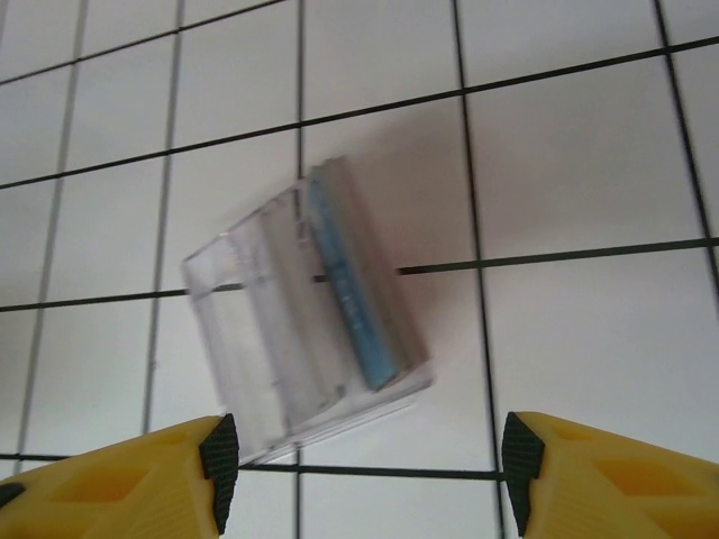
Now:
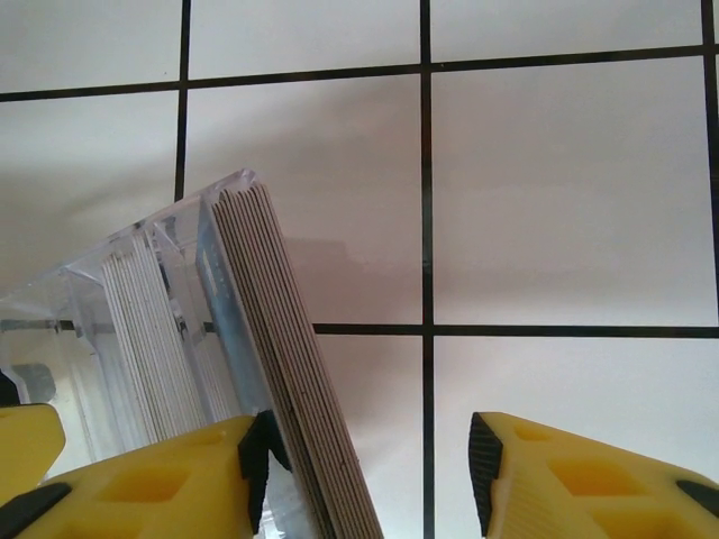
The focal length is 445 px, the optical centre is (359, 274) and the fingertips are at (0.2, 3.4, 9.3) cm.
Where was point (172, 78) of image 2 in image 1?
[292, 121]
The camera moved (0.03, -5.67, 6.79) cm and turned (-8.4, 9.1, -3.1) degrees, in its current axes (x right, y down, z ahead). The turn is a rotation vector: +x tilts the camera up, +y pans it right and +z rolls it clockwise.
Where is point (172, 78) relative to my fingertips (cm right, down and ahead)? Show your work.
Same point in image 1: (292, 121)
Lens distortion: small
Corrected for the turn = (292, 121) rotated by (8.4, -9.1, 3.1) degrees = (221, 30)
Parallax in x = 221 - 172 = 49 px
Pixels from centre = 221 - 359 = -138 px
Depth = (focal length * move right - pixels from centre * move ahead) / parallax = (445 * 0.03 - (-138) * 6.79) / 49 = (13.35 - (-937.02)) / 49 = 950.37 / 49 = 19.4 cm
Right of the camera = (x - centre x) * depth / focal length = (172 - 359) * 19.4 / 445 = -8.2 cm
Down from the camera = (y - centre y) * depth / focal length = (78 - 274) * 19.4 / 445 = -8.5 cm
Offset = (right, down, depth) - fingertips = (-8.2, -8.5, 19.4) - (0.2, 3.4, 9.3) = (-8.4, -11.9, 10.1) cm
Would the fingertips close on that exact spot? no
